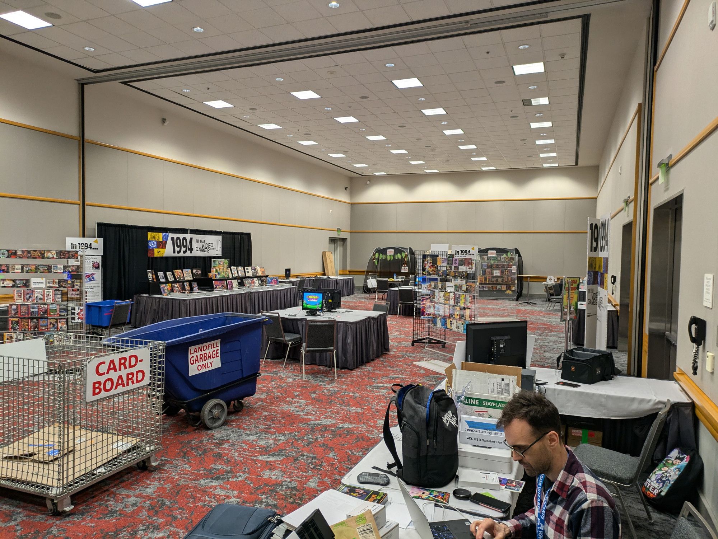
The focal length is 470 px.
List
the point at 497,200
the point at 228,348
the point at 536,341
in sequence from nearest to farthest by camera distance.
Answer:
the point at 228,348
the point at 536,341
the point at 497,200

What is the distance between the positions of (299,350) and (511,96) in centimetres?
681

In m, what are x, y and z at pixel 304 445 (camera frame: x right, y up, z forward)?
(-0.49, -1.58, 4.20)

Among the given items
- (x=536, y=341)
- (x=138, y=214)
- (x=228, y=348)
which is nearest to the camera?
(x=228, y=348)

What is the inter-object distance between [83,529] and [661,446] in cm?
386

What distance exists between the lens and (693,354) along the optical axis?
3223mm

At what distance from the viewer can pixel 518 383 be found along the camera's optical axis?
2854 mm

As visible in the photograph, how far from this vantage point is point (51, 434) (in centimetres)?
354

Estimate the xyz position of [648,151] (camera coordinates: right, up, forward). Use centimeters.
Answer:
(326, 132, 526)

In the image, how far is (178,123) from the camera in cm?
1205

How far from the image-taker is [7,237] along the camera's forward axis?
827 centimetres

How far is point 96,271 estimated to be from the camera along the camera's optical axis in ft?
31.5

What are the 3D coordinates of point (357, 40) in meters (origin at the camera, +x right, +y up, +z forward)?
(-0.03, 3.51, 7.14)

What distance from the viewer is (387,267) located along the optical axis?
19.5 metres

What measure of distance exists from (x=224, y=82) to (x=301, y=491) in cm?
810

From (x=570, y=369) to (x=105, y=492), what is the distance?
3680 mm

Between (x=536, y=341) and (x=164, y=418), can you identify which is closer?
(x=164, y=418)

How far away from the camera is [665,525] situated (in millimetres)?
2943

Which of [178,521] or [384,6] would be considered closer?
[178,521]

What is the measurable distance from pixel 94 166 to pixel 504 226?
49.0ft

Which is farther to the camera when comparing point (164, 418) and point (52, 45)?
point (52, 45)

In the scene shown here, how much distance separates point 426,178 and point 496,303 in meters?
7.08

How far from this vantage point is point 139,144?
1095cm
